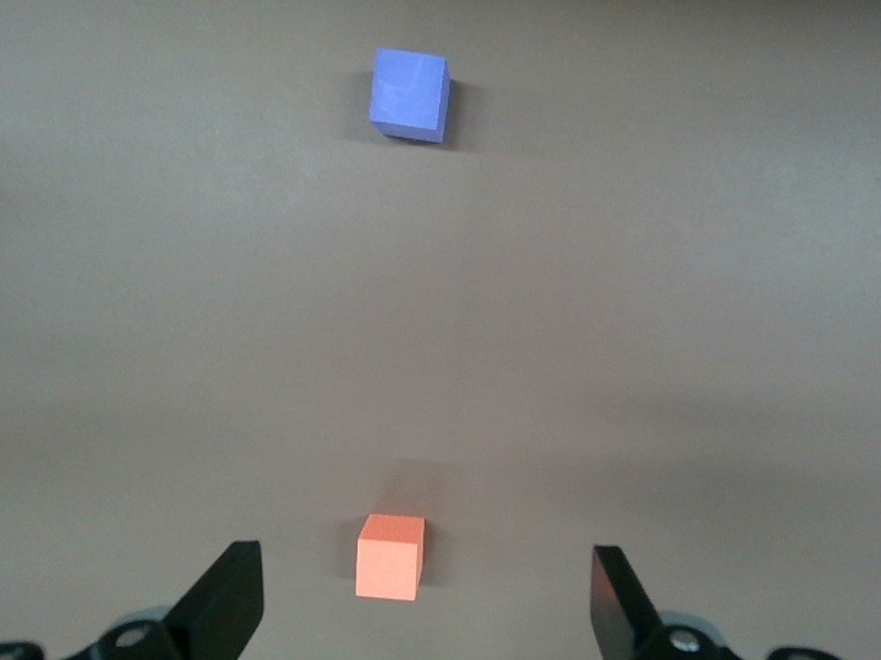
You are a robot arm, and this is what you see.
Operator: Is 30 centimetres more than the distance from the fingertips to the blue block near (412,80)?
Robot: no
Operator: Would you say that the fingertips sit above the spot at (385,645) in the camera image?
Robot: yes
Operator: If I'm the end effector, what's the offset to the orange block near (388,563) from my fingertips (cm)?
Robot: 6.5 centimetres left / 19.6 centimetres down / 37.4 centimetres forward
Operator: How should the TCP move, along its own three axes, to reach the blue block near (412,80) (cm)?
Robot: 3.5 centimetres left / 25.3 centimetres up / 34.7 centimetres forward
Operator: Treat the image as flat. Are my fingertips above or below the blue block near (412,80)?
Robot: below
